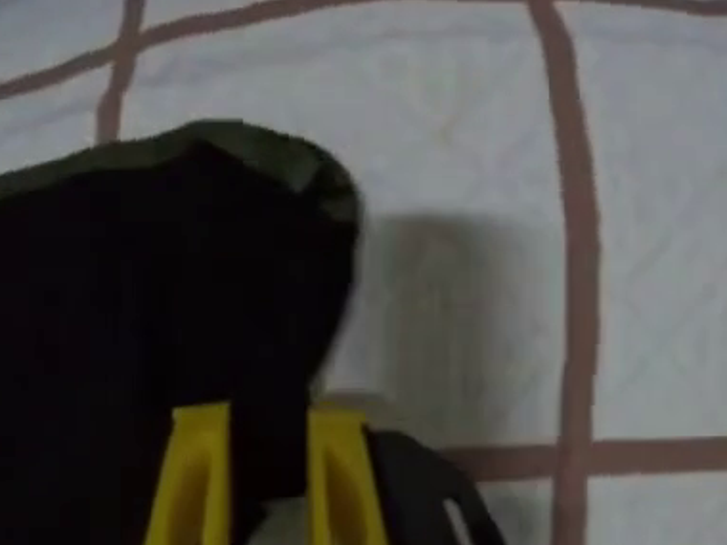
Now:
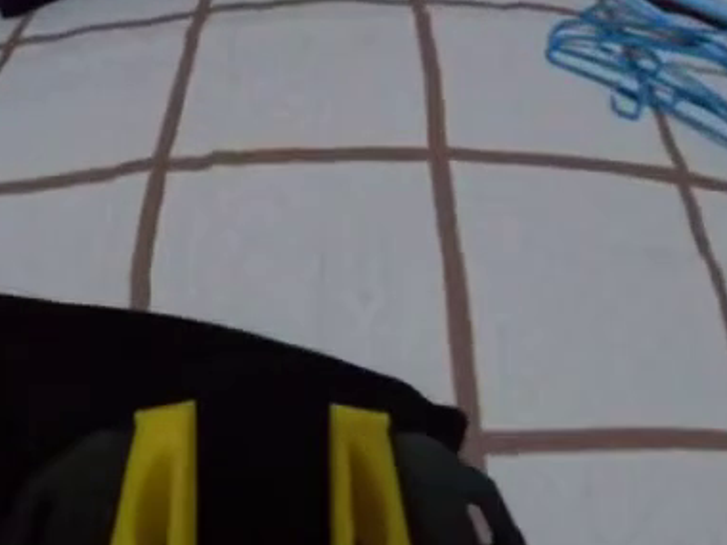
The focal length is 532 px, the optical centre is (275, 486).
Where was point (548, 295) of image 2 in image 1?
out of view
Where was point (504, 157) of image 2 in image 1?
[687, 461]
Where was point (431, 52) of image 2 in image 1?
[576, 151]
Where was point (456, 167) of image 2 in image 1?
[601, 495]
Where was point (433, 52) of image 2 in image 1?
[580, 151]
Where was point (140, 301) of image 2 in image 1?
out of view
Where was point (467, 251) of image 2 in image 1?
out of view
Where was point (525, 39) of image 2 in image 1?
out of view
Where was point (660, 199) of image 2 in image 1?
out of view
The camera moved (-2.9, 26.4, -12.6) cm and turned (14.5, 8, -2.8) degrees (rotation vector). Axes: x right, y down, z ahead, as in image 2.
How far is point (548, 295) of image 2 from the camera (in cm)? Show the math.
In image 1: out of view, so can't triangulate
Depth by eye ≈ 28.1 cm
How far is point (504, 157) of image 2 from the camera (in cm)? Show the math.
In image 1: (687, 461)
Lens distortion: too large to triangulate
Depth by eye ≈ 30.4 cm
